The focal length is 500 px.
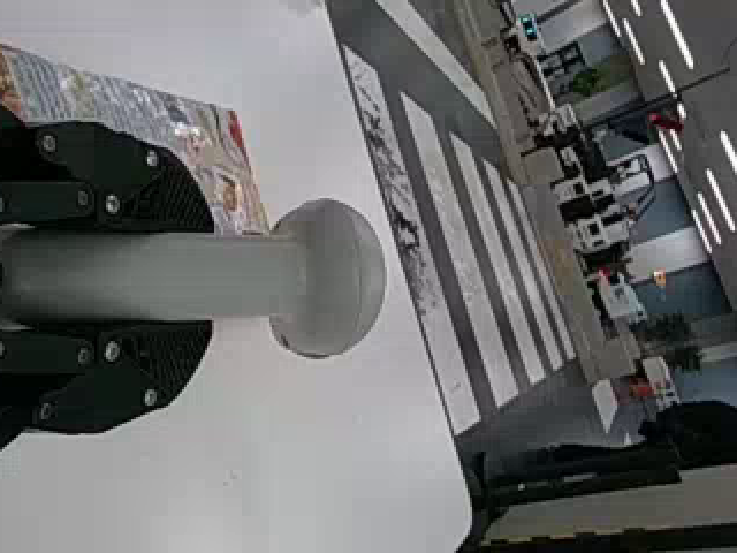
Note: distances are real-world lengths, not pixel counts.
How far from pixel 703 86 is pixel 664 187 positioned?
6825mm

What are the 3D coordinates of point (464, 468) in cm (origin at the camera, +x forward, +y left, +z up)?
(240.9, -46.1, -92.9)

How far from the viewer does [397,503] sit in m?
0.51

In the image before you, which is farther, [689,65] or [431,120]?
[689,65]

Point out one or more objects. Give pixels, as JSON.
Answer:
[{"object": "scanner", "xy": [335, 277]}]

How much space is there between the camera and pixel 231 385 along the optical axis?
0.38 meters

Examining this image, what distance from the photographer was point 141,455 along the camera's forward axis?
0.30 meters

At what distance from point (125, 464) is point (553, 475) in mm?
2577

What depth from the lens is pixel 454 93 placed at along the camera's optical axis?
201.13 inches

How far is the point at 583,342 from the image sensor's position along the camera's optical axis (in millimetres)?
6250

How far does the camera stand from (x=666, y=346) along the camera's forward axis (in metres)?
13.31

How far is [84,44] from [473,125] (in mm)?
5311

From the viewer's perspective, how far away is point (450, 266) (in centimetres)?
322.0

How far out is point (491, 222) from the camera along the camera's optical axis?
14.972 feet

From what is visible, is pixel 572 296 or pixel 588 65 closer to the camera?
pixel 572 296

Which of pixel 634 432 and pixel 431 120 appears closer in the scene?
pixel 431 120

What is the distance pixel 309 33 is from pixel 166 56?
0.33 m

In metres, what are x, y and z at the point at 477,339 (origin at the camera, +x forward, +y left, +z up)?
(3.198, -0.699, -0.406)
